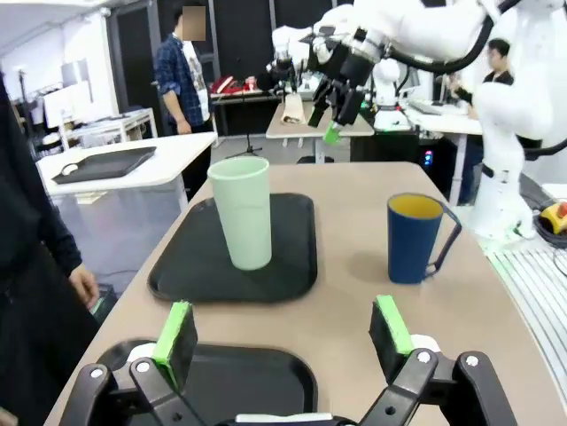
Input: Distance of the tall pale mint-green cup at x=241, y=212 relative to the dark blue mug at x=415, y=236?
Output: about 238 millimetres
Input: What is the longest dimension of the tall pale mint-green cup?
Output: about 175 millimetres
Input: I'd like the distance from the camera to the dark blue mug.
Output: about 393 millimetres
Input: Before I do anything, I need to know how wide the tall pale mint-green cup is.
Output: about 76 millimetres
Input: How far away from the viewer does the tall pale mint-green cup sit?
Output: about 443 millimetres
